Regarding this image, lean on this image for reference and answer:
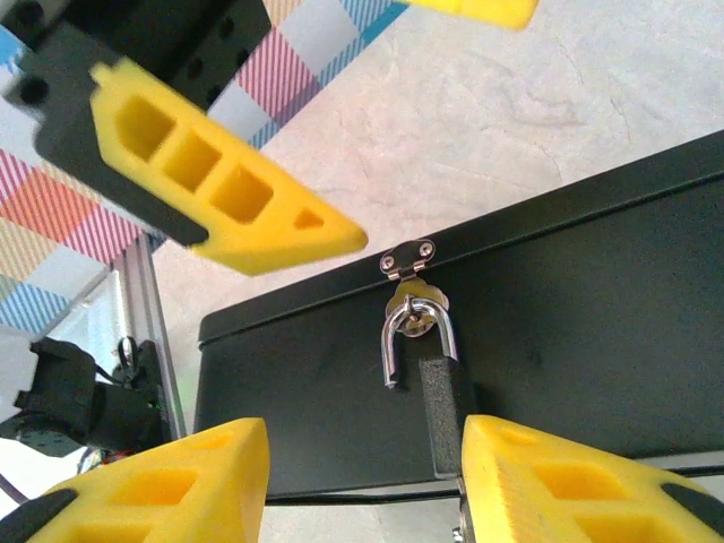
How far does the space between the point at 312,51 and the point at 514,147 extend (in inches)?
14.18

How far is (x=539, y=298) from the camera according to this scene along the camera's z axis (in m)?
0.138

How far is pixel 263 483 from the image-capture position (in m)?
0.092

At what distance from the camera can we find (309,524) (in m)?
0.336

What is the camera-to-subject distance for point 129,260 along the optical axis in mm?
665

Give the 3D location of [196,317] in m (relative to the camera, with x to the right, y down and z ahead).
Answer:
(-0.188, 0.052, 0.521)

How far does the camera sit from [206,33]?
12.9cm

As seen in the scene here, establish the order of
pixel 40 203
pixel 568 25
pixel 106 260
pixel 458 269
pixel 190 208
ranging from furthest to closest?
pixel 106 260, pixel 40 203, pixel 568 25, pixel 458 269, pixel 190 208

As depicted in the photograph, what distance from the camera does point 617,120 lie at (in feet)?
1.137

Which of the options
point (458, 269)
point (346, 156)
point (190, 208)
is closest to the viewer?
point (190, 208)

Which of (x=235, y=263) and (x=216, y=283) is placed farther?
(x=216, y=283)

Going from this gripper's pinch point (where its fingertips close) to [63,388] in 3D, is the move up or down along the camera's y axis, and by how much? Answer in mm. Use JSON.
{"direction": "down", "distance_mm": 66}

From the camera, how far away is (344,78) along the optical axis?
1.885ft

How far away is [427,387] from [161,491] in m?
0.074

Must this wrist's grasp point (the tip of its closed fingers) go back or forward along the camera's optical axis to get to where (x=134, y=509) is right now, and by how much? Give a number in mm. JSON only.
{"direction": "back", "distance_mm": 33}

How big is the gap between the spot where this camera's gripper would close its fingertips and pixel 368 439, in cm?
6.0

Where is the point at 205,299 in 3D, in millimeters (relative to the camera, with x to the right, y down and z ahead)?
(-180, 31, 527)

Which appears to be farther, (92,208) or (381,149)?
(92,208)

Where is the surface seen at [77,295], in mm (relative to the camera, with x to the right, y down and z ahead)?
(-442, 36, 698)

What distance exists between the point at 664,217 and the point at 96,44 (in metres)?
0.151

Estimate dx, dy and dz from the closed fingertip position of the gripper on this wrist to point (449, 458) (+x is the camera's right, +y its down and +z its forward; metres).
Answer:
(0.022, 0.012, 0.019)

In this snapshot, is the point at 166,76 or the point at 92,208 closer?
the point at 166,76

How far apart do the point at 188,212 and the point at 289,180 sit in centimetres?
2.2

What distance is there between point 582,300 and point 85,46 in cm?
14.0

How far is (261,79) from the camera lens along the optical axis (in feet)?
2.003

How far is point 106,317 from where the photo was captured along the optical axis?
632 millimetres

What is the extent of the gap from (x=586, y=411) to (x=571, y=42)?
15.82 inches
